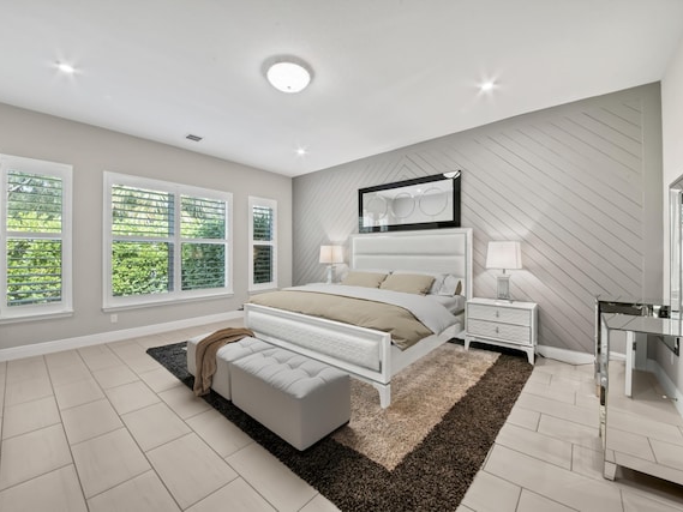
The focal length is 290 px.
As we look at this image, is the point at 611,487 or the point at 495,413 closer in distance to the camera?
the point at 611,487

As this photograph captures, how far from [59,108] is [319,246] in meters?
3.97

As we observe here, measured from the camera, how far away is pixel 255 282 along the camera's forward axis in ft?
18.1

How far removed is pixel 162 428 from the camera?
6.46ft

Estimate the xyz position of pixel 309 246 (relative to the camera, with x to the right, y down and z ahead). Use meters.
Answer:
(-0.66, -0.20, 5.94)

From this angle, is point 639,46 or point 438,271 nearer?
point 639,46

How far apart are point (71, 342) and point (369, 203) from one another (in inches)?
174

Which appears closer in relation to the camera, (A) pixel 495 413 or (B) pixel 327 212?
(A) pixel 495 413

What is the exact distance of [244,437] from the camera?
6.18ft

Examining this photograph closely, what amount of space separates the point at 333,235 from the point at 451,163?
2404mm

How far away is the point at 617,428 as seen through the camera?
155cm

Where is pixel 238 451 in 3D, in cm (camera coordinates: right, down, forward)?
(-61, 116, 175)

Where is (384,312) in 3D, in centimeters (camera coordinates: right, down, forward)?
(37, 48, 252)

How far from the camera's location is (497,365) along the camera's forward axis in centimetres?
307

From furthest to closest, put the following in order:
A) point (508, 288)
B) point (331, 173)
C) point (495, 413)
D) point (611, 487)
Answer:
point (331, 173) > point (508, 288) > point (495, 413) > point (611, 487)

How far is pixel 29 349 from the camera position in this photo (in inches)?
128

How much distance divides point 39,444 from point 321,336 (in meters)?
1.95

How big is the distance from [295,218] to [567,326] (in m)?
4.76

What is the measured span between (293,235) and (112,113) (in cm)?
351

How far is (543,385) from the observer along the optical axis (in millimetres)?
2621

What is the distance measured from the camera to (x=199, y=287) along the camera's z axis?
476 cm

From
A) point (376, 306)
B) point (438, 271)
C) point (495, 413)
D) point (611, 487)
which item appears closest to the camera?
point (611, 487)

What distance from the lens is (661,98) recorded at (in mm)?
2715
